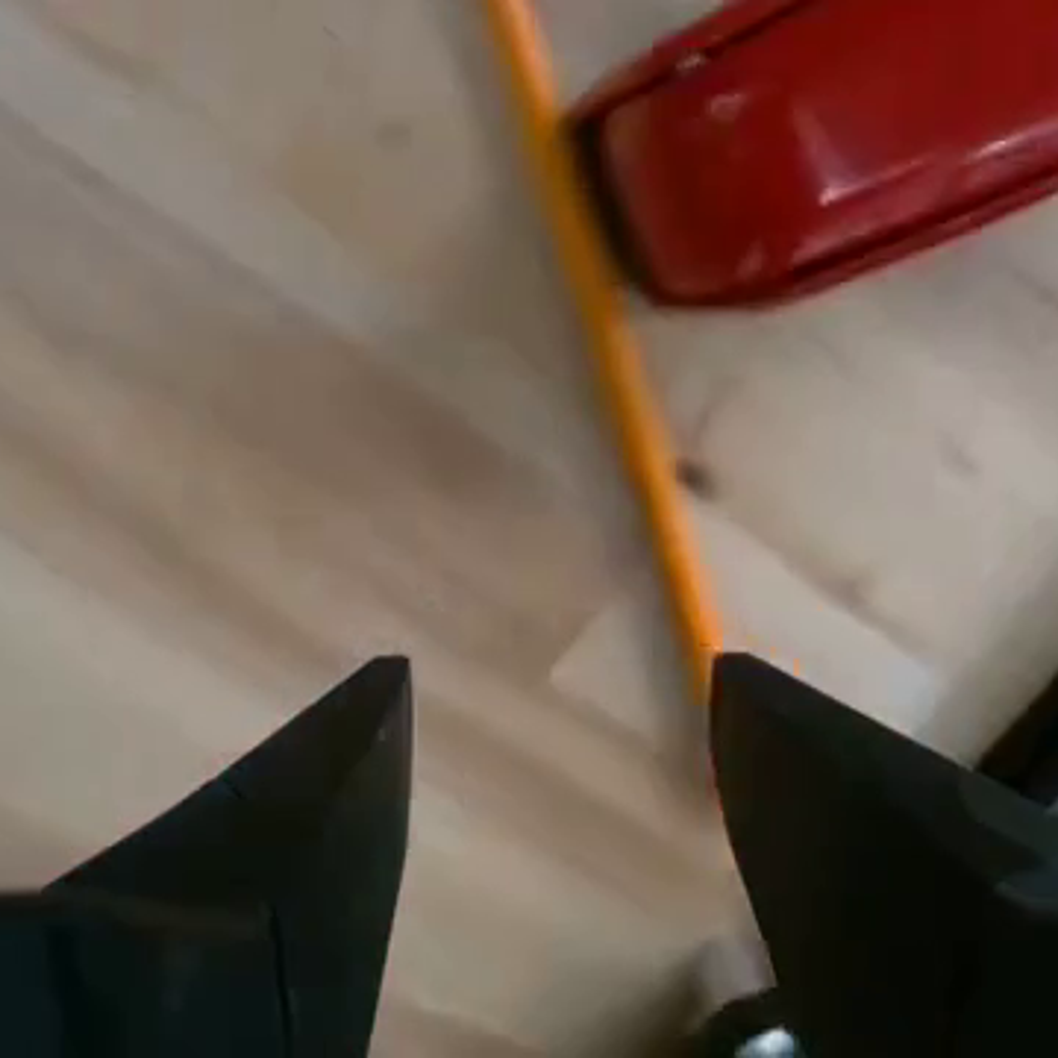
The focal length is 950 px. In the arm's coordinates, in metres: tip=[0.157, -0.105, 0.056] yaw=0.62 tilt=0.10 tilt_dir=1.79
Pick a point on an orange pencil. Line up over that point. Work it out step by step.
Orange pencil: at (618, 398)
Where the gripper would land: (524, 529)
Offset right in the image ≈ 0.017 m
Offset up in the image ≈ 0.024 m
Image right, in the arm's axes = (cos(yaw), sin(yaw)) = (cos(0.62), sin(0.62)) = (0.814, 0.581)
Image up, in the arm's axes = (-sin(yaw), cos(yaw)) = (-0.581, 0.814)
Move = offset right × image right + offset up × image up = 0.017 × (0.814, 0.581) + 0.024 × (-0.581, 0.814) = (0.000, 0.029) m
Goal = tip + move = (0.157, -0.105) + (0.000, 0.029) = (0.157, -0.076) m
Length of the move = √(0.000² + 0.029²) = 0.029 m
Lined up to begin with (within 0.02 m)? 0.029 ≥ 0.02, so no
